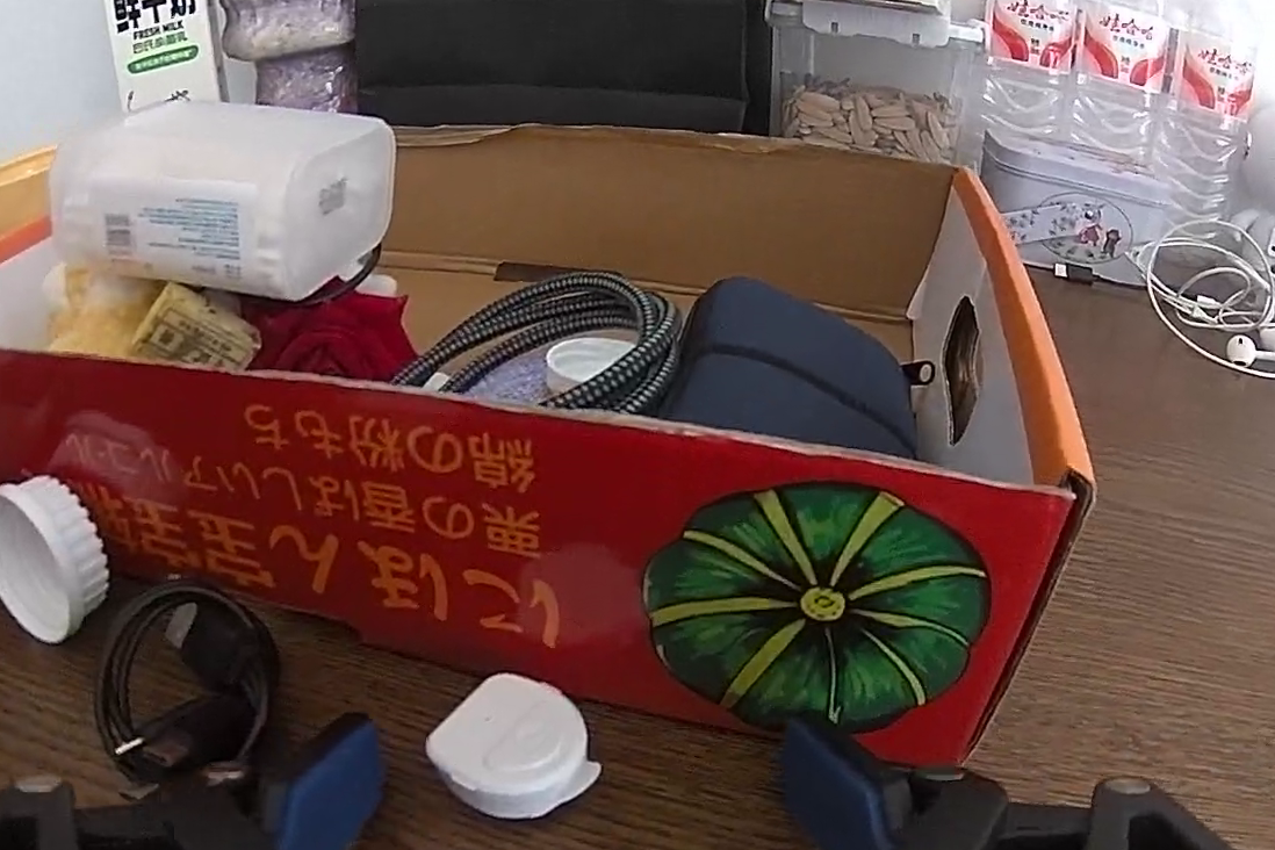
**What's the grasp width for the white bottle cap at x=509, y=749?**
2.8 cm.

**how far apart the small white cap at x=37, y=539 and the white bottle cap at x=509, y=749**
12.3 cm.

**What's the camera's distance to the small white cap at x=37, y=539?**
17.4 cm.

